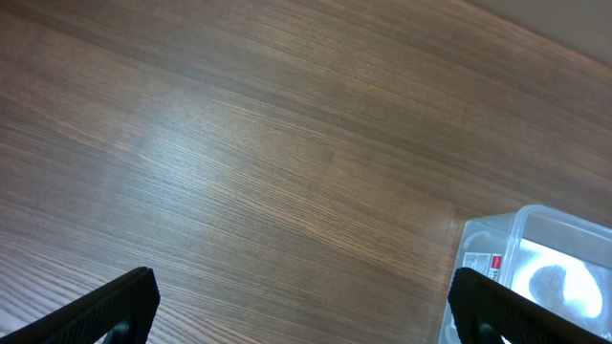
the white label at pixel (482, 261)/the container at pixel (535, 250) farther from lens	The container
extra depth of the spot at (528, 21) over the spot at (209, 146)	3.0 inches
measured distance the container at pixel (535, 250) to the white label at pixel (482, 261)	4.6 inches
